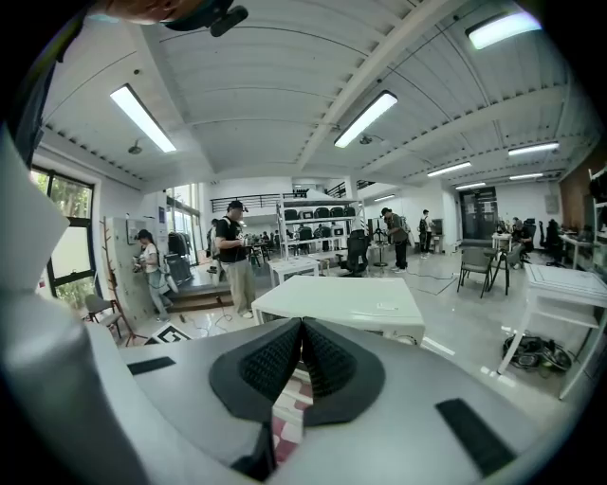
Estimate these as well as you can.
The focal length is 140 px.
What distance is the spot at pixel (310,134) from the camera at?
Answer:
211.5 cm
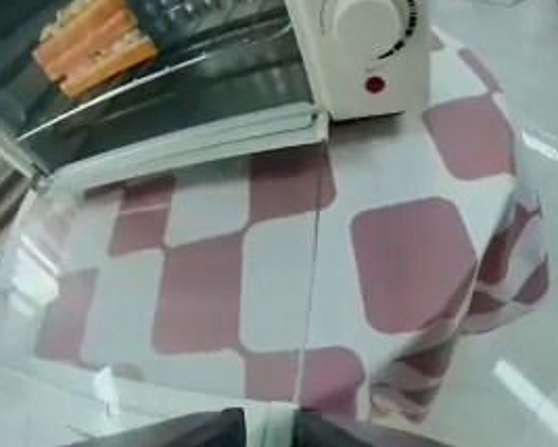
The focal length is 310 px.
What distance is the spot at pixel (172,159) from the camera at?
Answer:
25.4 cm
